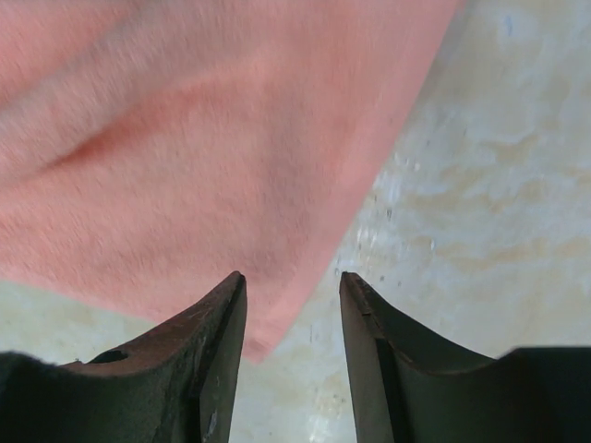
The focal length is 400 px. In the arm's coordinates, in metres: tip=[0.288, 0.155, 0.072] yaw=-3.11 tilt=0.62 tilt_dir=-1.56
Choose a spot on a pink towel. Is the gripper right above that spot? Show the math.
Pink towel: pixel (154, 136)
Spot straight below the gripper: (295, 235)
Offset right in the picture ≈ -0.067 m
Offset up in the picture ≈ 0.049 m
Picture right, in the arm's axes = (cos(yaw), sin(yaw)) = (cos(-3.11), sin(-3.11)) = (-1.000, -0.032)
Picture up, in the arm's axes = (-sin(yaw), cos(yaw)) = (0.032, -1.000)
Move = offset right · picture right + offset up · picture up = -0.067 · (-1.000, -0.032) + 0.049 · (0.032, -1.000) = (0.069, -0.047) m
Goal = tip + move = (0.288, 0.155) + (0.069, -0.047) = (0.357, 0.108) m
Length of the move = √(0.069² + (-0.047)²) = 0.083 m
Lined up (within 0.02 m)? 0.083 ≥ 0.02, so no
